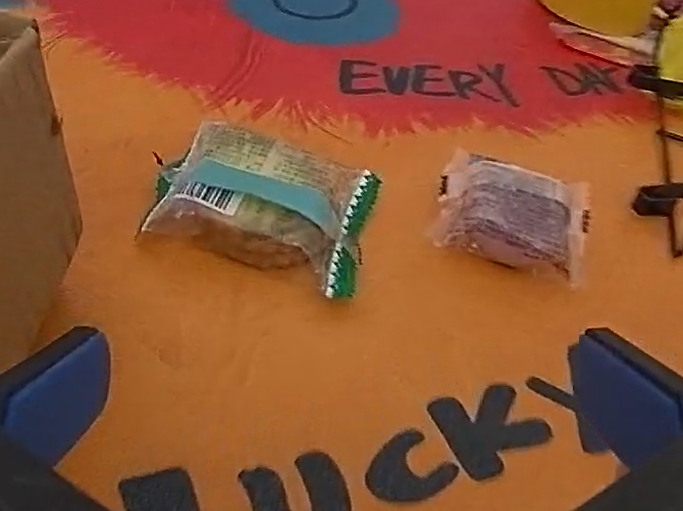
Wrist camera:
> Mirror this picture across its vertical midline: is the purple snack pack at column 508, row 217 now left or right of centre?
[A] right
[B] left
[B] left
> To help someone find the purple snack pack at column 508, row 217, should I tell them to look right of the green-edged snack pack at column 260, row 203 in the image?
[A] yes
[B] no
[A] yes
